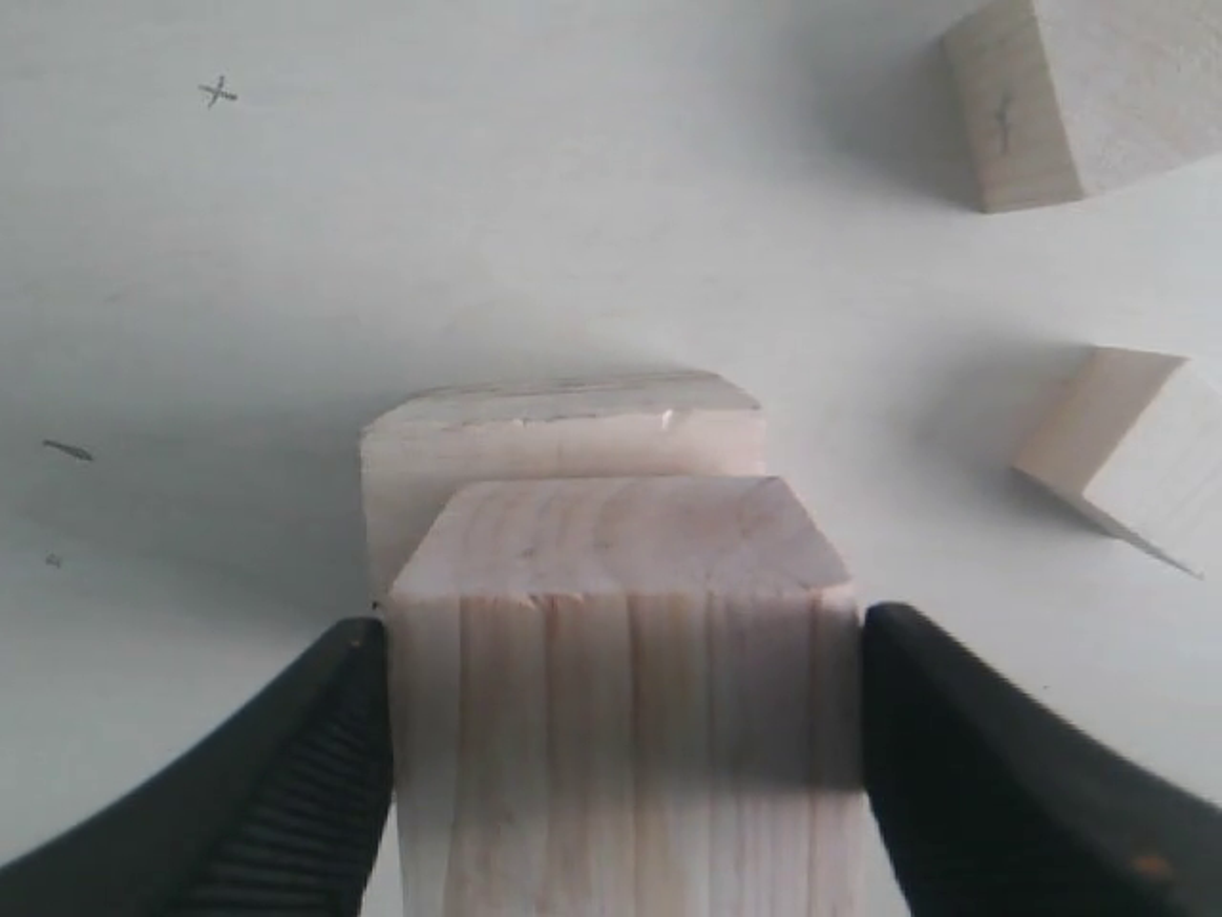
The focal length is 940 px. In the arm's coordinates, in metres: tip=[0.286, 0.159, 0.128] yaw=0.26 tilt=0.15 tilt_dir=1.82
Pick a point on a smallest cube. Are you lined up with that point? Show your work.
Smallest cube: at (1127, 449)
Where the gripper would land: (620, 685)
Error right in the picture ≈ 0.122 m
Error up in the picture ≈ 0.008 m
Picture right, in the arm's axes = (cos(yaw), sin(yaw)) = (cos(0.26), sin(0.26)) = (0.966, 0.257)
Picture up, in the arm's axes = (-sin(yaw), cos(yaw)) = (-0.257, 0.966)
Move = error right × picture right + error up × picture up = 0.122 × (0.966, 0.257) + 0.008 × (-0.257, 0.966) = (0.116, 0.039) m
Goal = tip + move = (0.286, 0.159) + (0.116, 0.039) = (0.402, 0.198) m
Distance to move = √(0.116² + 0.039²) = 0.122 m
Lined up (within 0.02 m)? 0.122 ≥ 0.02, so no
